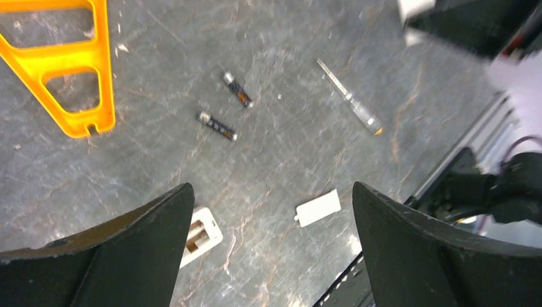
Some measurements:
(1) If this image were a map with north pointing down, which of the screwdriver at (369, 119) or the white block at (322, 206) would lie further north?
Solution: the white block
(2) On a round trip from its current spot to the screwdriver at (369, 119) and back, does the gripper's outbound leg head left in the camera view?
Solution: no
